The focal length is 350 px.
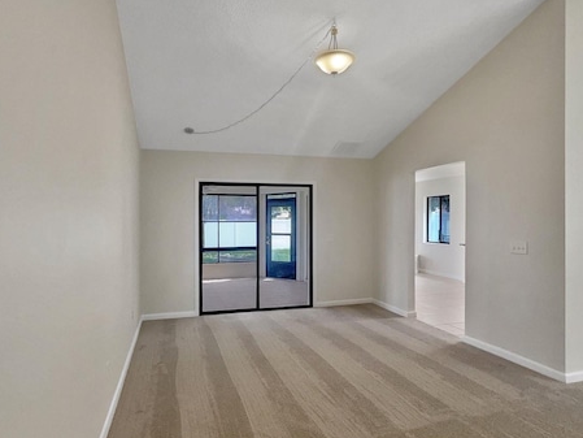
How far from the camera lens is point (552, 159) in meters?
3.34

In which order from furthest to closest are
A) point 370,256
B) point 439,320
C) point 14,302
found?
point 370,256
point 439,320
point 14,302

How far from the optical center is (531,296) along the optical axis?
3.46 metres

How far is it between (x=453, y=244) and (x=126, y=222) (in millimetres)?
8429

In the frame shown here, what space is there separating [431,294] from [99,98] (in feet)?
22.6

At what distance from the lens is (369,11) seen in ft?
10.7

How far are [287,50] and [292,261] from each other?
563 cm

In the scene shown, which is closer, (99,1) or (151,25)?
(99,1)

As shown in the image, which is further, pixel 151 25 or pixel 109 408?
pixel 151 25

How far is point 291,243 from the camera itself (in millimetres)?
8571

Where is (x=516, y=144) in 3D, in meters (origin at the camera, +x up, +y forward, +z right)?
(0.70, 3.69, 2.18)

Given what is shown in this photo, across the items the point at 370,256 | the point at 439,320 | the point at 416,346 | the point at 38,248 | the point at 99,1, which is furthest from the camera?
the point at 370,256

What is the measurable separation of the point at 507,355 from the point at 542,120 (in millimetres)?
2287

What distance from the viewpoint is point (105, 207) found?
2.23m

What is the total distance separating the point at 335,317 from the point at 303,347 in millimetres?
1429

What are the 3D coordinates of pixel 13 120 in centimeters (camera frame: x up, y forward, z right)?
(28, 94, -80)

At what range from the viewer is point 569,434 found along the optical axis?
234cm

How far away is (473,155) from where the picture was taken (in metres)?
4.20

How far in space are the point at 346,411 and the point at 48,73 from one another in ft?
8.71

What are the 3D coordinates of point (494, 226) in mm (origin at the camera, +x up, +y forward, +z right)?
(-107, 3903, 2126)

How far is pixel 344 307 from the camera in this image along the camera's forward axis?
5.87 metres

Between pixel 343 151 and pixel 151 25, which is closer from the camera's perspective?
pixel 151 25

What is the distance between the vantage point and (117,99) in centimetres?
278
